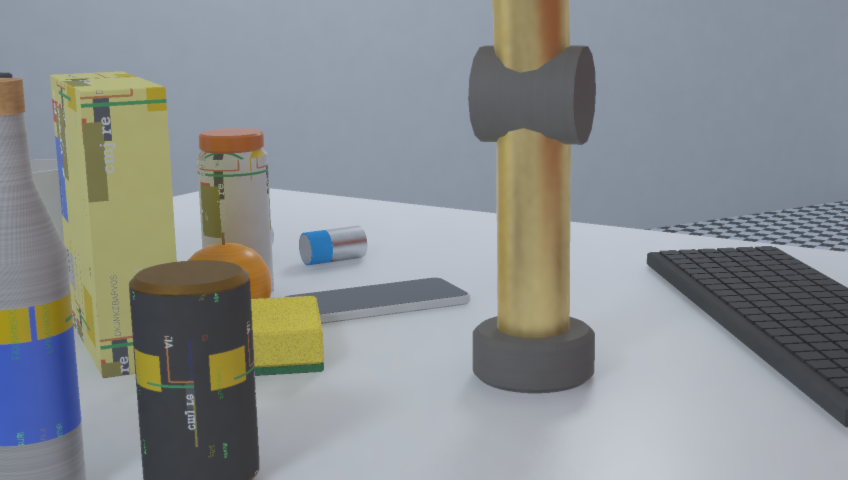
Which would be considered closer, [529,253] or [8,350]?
[8,350]

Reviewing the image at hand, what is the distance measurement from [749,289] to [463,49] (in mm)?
3067

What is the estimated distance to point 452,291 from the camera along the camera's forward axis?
3.474 feet

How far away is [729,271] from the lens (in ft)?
3.537

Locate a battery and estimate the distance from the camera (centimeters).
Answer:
[332,245], 119.3 centimeters

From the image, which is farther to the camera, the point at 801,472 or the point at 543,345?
the point at 543,345

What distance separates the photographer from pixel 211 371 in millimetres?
650

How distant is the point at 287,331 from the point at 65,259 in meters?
0.242

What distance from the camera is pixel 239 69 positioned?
3648mm

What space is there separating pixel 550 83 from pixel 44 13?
285.9 centimetres

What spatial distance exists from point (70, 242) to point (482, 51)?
14.95 inches

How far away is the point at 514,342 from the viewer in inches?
32.30

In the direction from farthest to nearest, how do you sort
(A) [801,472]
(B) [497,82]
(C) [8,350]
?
1. (B) [497,82]
2. (A) [801,472]
3. (C) [8,350]

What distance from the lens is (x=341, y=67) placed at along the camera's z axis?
12.484 feet

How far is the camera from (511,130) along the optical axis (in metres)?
0.804

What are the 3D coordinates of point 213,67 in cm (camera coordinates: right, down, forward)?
(-62.9, -51.6, 360.8)

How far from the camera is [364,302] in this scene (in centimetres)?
102.9

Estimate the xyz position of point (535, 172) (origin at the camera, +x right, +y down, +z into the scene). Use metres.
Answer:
(0.074, -0.045, 0.805)

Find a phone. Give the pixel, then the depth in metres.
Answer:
(387, 299), 1.037 metres
